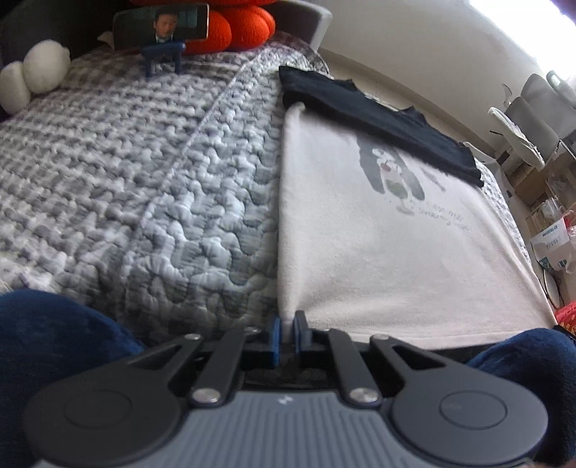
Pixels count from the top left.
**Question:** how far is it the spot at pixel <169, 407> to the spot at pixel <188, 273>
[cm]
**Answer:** 14.2 centimeters

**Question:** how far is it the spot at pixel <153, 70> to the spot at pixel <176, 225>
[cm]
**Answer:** 35.2 centimeters

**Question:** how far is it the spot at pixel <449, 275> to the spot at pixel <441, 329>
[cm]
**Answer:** 6.8 centimeters

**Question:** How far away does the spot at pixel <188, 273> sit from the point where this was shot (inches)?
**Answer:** 7.3 inches

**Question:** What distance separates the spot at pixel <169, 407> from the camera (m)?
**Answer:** 0.053 meters

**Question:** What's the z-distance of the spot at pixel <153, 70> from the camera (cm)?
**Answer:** 34.1 centimeters

